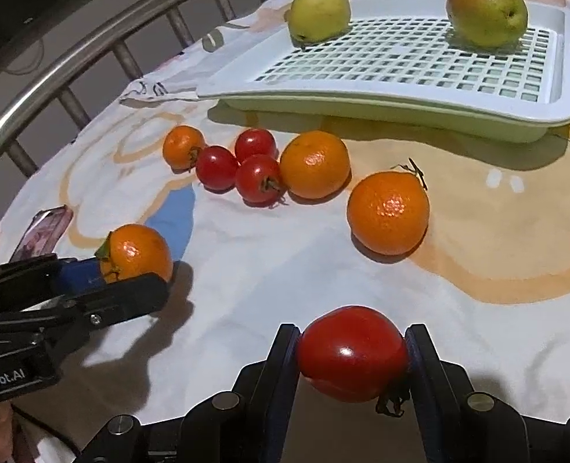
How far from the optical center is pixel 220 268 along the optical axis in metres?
0.20

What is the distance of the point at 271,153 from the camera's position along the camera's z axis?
24.2 cm

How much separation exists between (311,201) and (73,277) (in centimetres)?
14.6

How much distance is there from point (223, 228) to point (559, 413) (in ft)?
0.66

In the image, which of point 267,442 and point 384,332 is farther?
point 384,332

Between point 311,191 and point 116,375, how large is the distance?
156 mm

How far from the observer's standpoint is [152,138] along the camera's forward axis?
0.35m

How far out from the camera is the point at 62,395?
184 millimetres

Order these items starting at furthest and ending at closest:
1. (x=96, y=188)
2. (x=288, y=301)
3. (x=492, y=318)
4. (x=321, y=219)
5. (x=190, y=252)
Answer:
(x=96, y=188) → (x=190, y=252) → (x=321, y=219) → (x=288, y=301) → (x=492, y=318)

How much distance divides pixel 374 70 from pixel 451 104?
0.13 metres

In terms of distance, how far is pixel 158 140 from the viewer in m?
0.34

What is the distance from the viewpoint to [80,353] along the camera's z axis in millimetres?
201

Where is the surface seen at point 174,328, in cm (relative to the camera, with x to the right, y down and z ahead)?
(-6.2, 5.2, 18.5)

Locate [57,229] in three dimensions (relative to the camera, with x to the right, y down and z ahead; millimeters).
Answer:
(-237, -4, 315)

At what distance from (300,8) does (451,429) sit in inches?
15.12

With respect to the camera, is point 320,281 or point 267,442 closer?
point 267,442

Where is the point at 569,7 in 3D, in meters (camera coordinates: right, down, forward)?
(0.350, -0.304, 0.283)

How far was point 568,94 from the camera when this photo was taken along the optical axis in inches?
5.42

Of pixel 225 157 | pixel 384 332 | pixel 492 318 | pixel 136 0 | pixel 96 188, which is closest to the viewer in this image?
pixel 384 332

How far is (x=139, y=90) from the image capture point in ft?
1.54

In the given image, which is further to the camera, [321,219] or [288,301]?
[321,219]

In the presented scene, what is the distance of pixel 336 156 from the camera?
0.634 ft

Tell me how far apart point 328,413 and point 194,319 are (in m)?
0.09
